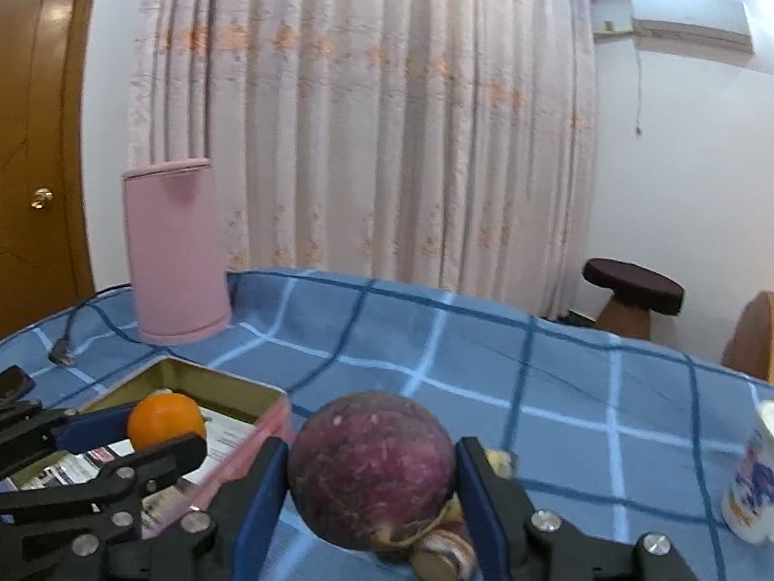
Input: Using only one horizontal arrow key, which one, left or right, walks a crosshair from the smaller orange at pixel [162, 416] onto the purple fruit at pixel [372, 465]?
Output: Right.
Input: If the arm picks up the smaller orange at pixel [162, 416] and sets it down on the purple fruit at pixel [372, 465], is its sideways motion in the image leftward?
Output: No.
